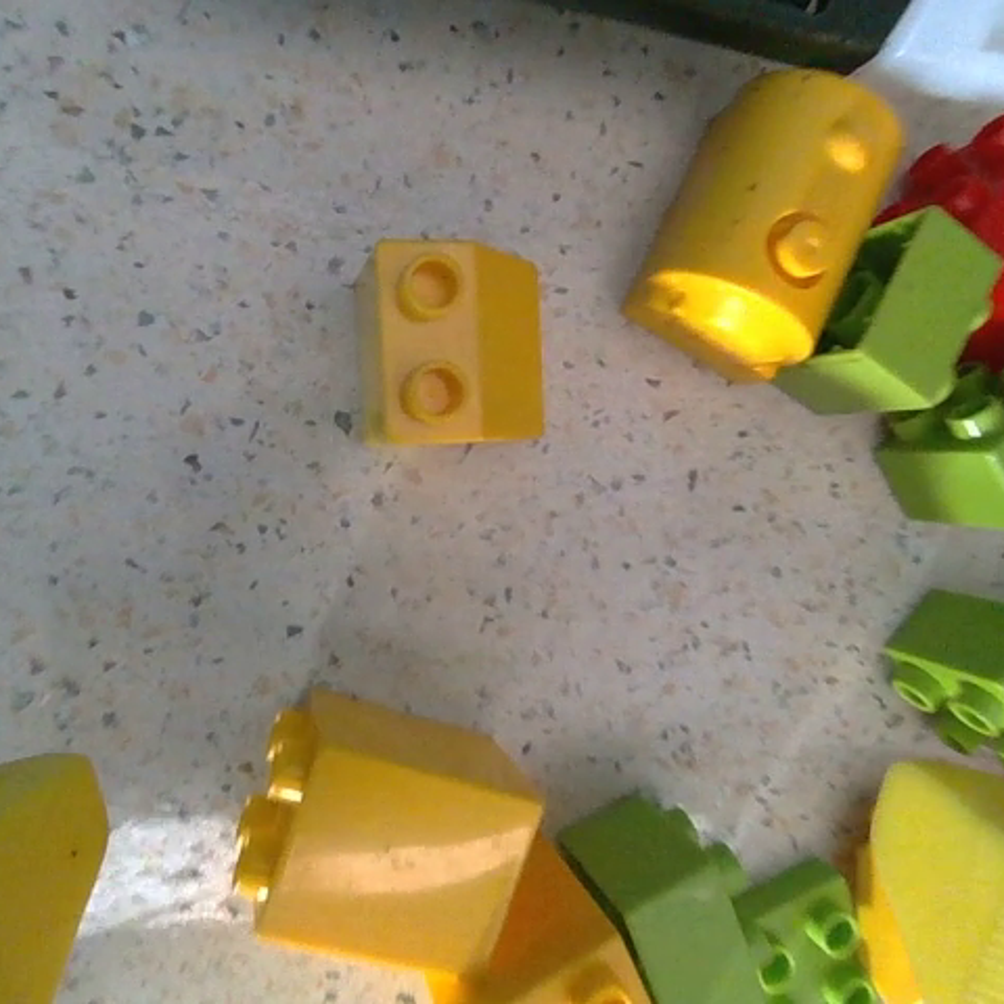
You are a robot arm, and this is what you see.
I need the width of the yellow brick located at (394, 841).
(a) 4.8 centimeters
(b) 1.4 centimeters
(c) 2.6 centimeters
(a) 4.8 centimeters
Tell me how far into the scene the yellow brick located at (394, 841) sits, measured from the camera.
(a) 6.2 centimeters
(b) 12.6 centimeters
(b) 12.6 centimeters
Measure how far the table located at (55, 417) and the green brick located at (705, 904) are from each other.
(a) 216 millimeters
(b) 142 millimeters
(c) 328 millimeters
(b) 142 millimeters
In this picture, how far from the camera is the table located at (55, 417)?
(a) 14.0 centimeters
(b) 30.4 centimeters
(a) 14.0 centimeters
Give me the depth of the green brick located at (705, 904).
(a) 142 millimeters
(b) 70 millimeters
(a) 142 millimeters
